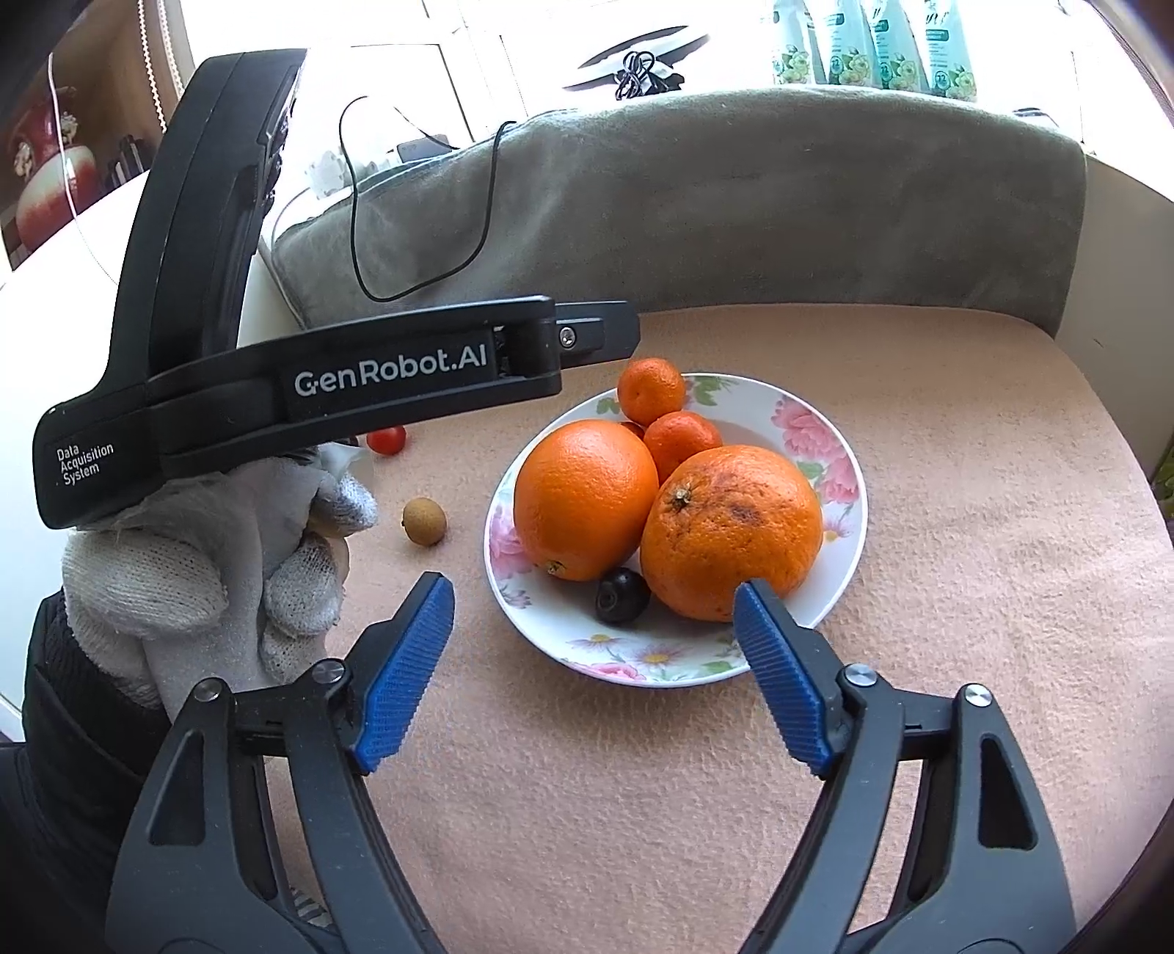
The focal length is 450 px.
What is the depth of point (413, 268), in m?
0.376
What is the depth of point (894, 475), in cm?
20.3
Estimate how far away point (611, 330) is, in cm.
13.0
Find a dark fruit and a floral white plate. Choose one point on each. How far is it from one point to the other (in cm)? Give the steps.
Dark fruit: at (621, 597), depth: about 18.0 cm
Floral white plate: at (662, 650), depth: about 16.2 cm
Offset across the image: about 2.2 cm
Depth offset = 18.0 - 16.2 = 1.8 cm
Distance = sqrt(offset across the image^2 + depth offset^2) = sqrt(2.2^2 + 1.8^2) = 2.8 cm
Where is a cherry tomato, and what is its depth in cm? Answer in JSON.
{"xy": [385, 442], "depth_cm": 34.3}
